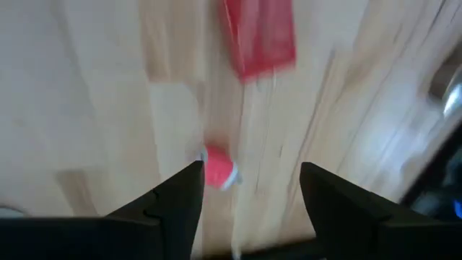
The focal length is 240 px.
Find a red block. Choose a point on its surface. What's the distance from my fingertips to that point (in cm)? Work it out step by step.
Where the fingertips would meet: pixel (253, 171), depth ~ 10.9 cm
Red block: pixel (257, 20), depth ~ 14.7 cm
Forward = object depth - fingertip depth = 14.7 - 10.9 = 3.8 cm
Right of the fingertips ~ 0.6 cm
Down from the fingertips ~ -8.8 cm
Total distance = sqrt(forward**2 + right**2 + down**2) = sqrt(3.8**2 + 0.6**2 + (-8.8)**2) = 9.6 cm
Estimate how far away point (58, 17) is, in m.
0.142
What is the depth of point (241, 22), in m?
0.146
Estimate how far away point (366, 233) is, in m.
0.062
